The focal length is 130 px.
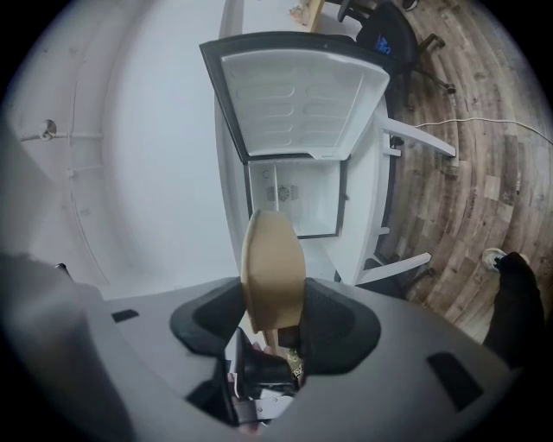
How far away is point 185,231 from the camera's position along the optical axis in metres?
0.972

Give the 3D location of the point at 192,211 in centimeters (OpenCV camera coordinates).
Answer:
(-66.2, -6.2, 91.6)

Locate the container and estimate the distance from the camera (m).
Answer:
(272, 280), 0.088 m

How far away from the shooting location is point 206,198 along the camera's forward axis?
0.886 m

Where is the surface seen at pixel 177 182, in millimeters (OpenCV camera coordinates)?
(-765, -281, 845)

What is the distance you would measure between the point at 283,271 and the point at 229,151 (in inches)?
41.45

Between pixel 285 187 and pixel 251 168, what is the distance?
26.9cm

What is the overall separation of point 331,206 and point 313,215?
0.173 meters

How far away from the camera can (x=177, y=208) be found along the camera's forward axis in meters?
0.908

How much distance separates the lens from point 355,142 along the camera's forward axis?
38.2 cm

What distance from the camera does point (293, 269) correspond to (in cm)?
9.1

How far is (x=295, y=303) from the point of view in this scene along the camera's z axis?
0.297 feet

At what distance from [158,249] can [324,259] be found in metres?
1.622

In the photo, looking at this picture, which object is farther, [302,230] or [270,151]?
[302,230]

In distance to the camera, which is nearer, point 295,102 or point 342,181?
point 295,102

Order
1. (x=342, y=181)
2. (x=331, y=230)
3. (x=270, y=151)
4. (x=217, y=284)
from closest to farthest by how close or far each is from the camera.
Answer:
(x=217, y=284) → (x=270, y=151) → (x=342, y=181) → (x=331, y=230)

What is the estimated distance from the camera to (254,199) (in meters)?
0.625

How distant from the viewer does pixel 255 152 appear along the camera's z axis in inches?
18.47
